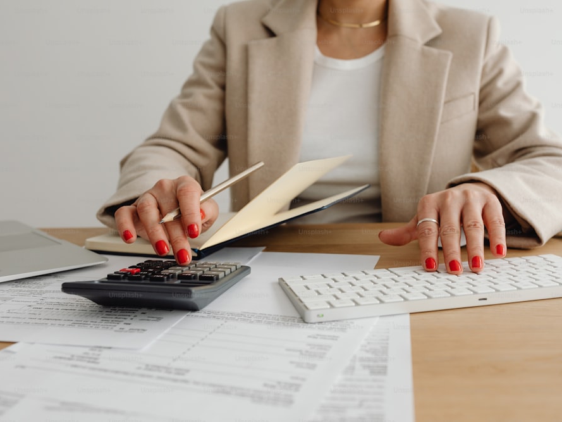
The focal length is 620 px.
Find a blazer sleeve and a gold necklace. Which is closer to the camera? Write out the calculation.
Blazer sleeve: pixel (524, 154), depth ≈ 83.4 cm
Gold necklace: pixel (352, 24), depth ≈ 97.1 cm
Compare the depths: 83.4 < 97.1
Closer to the camera: blazer sleeve
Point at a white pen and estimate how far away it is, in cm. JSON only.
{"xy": [215, 190], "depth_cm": 60.6}
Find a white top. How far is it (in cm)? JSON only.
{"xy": [345, 134], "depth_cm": 94.9}
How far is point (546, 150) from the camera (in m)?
0.793
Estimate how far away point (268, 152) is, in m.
0.919
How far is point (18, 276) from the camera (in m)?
0.548
